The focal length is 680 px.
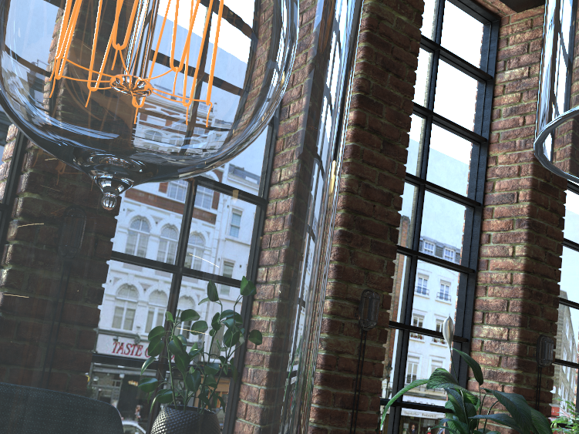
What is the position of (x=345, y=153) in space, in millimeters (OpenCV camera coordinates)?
(206, -242, 2629)

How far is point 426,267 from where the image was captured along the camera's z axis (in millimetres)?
3326

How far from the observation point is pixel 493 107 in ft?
12.1

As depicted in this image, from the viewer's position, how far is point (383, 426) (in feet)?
10.0

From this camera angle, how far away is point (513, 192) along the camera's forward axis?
11.4 ft

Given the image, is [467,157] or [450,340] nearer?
[450,340]

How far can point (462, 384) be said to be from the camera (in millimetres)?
3409

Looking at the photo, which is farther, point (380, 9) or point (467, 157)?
point (467, 157)

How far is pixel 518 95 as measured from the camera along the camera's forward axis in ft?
11.8

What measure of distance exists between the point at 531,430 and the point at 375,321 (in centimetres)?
109

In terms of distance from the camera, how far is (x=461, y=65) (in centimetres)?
359

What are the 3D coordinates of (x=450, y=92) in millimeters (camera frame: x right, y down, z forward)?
(793, -619, 3534)

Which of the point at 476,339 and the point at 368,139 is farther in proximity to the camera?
the point at 476,339

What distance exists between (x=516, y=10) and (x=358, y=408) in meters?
2.31

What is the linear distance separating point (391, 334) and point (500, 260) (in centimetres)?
71

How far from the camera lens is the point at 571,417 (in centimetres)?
411

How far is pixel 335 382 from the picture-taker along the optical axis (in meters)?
2.47

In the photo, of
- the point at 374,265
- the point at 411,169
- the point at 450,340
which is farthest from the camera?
the point at 411,169

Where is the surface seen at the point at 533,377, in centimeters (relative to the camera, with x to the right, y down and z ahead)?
(112, 75, 333)

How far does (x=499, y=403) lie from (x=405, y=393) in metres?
0.45

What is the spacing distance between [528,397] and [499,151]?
120cm

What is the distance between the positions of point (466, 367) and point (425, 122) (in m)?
1.20

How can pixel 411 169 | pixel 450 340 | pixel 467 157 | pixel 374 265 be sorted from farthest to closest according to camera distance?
1. pixel 467 157
2. pixel 411 169
3. pixel 450 340
4. pixel 374 265
